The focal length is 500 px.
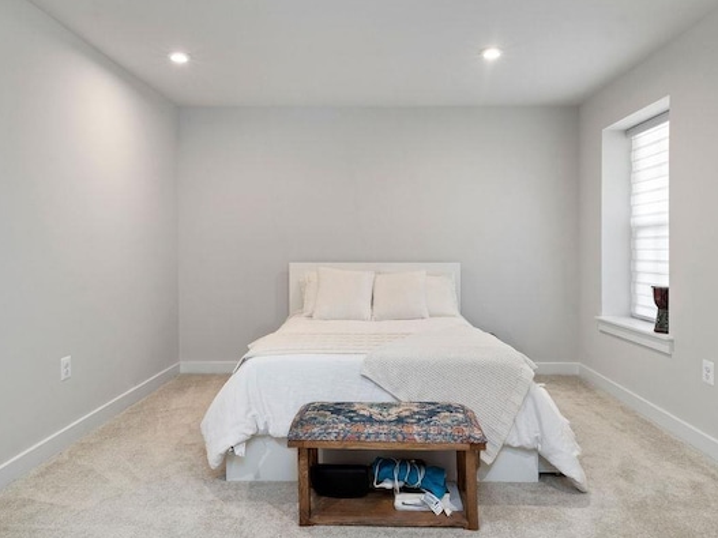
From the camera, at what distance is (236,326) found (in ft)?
14.7

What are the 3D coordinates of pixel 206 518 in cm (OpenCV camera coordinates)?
(-62, 101, 204)

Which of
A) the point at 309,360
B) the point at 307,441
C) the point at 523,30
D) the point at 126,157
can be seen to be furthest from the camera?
the point at 126,157

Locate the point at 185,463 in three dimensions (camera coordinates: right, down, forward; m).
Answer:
(-0.88, 1.00, 2.57)

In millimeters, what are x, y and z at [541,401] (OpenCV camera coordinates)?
(838, 606, 2245)

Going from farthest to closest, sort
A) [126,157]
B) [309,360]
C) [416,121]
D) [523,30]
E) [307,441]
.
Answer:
[416,121] > [126,157] > [523,30] > [309,360] > [307,441]

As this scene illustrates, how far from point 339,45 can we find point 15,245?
2093mm

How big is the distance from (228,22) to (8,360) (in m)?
2.07

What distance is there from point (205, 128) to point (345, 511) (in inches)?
139

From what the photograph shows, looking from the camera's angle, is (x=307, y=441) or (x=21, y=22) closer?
(x=307, y=441)

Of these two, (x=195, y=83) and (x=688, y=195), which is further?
(x=195, y=83)

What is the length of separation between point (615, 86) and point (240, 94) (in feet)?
9.47

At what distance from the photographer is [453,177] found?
435 cm

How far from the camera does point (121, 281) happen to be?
350cm

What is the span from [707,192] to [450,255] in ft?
6.83

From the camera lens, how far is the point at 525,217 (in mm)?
4333

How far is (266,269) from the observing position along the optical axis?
14.6ft

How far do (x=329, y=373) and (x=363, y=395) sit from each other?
0.62 feet

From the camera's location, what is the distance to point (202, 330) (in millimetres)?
4499

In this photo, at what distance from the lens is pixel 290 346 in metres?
2.54

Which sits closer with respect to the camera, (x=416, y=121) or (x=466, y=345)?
(x=466, y=345)

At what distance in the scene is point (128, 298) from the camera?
3.60 meters

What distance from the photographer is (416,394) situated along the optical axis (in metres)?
2.28
